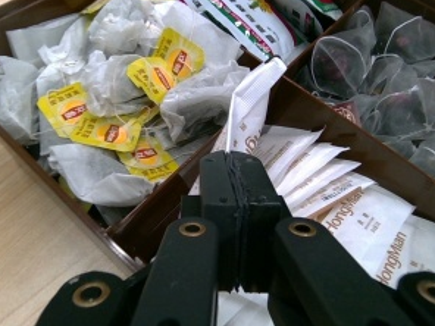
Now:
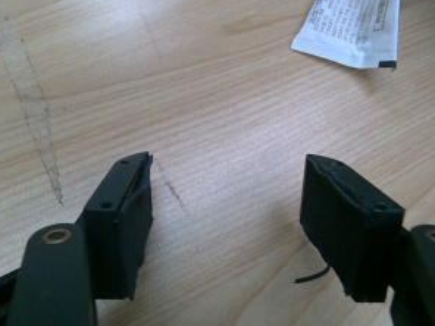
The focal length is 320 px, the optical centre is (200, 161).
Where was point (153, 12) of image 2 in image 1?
out of view
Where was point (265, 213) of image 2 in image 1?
out of view
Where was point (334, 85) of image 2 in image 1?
out of view
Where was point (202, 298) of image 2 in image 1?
out of view
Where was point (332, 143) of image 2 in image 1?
out of view
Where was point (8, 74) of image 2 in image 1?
out of view
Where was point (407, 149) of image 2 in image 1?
out of view
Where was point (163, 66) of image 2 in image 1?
out of view
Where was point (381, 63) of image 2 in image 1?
out of view
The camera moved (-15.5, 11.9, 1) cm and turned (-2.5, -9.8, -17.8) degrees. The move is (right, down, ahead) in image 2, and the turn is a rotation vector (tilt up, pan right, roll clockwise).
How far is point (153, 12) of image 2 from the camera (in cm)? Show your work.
Match in image 1: out of view, so can't triangulate
Depth ≈ 14.8 cm
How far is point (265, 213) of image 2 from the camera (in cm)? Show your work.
Match in image 1: out of view, so can't triangulate
Depth ≈ 11.5 cm
